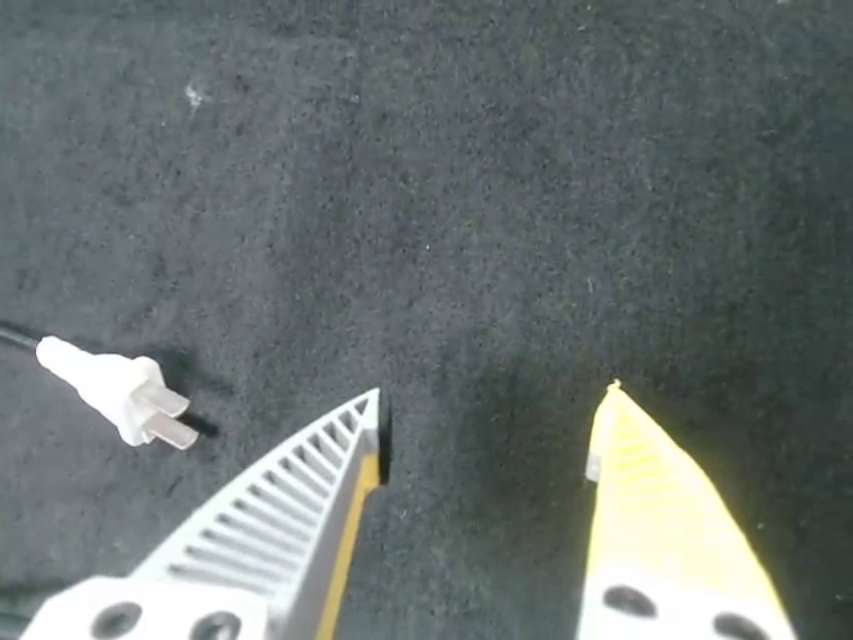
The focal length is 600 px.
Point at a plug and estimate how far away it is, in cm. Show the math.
Pixel: (113, 398)
Opposite edges: (99, 411), (148, 357)
Apparent size = √((148 − 99)² + (411 − 357)²) = 73 px
Actual size ≈ 2.0 cm
Depth = focal length × actual size ÷ apparent size = 600 × 2.0 ÷ 73 = 16.4 cm
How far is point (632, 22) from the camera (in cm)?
17.1
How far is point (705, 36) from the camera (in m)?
0.169
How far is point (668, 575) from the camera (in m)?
0.078
